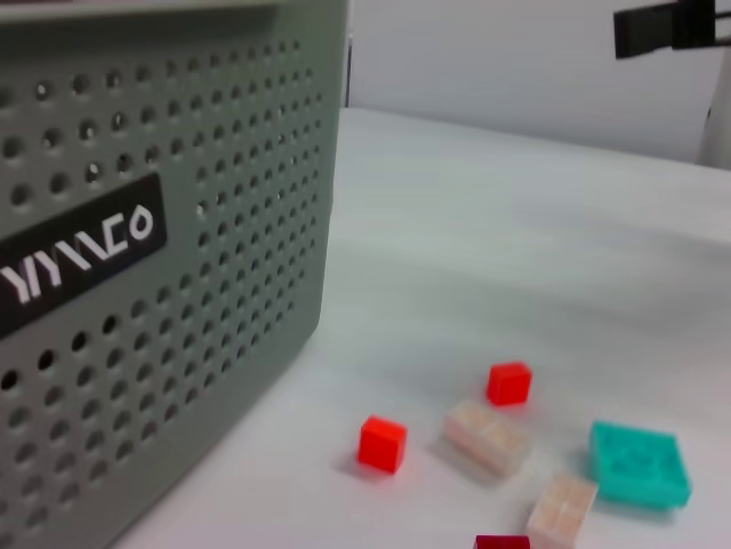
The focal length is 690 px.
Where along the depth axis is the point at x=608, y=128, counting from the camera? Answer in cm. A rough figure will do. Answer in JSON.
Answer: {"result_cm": 76}
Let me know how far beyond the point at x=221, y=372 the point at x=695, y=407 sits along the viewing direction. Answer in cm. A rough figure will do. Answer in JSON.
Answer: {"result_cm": 7}
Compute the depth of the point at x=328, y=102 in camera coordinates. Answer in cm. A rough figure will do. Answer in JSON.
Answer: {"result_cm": 28}
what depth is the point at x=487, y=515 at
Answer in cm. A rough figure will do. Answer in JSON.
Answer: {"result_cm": 25}
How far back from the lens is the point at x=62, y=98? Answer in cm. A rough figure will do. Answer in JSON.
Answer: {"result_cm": 15}
